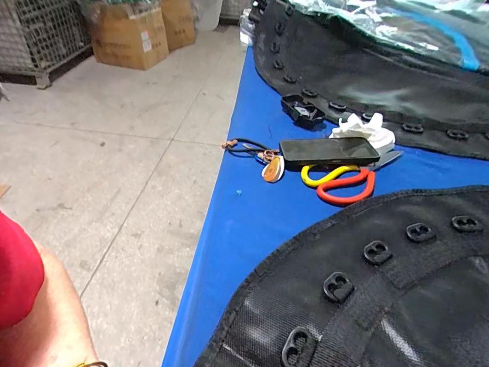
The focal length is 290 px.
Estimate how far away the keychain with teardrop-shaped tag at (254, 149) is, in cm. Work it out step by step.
Edges: (227, 140), (279, 179)
Physical size: about 11.5 cm
Apparent size = sqrt((279 - 227)^2 + (179 - 140)^2) = 65 px
Depth = focal length * physical size / apparent size = 290 * 11.5 / 65 = 51.3 cm
